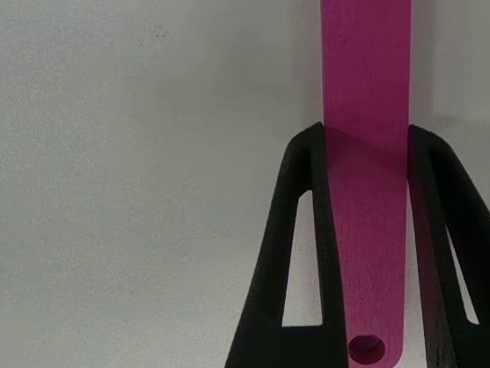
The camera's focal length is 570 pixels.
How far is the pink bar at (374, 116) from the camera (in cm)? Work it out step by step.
True span ≈ 1.6 cm
Edges: (324, 116), (407, 116)
Apparent span = 407 - 324 = 83 px
Distance = focal length * true span / apparent span = 570 * 1.6 / 83 = 11.0 cm
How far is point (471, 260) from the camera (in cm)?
10.0
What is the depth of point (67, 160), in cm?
12.7
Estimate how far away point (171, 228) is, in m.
0.134
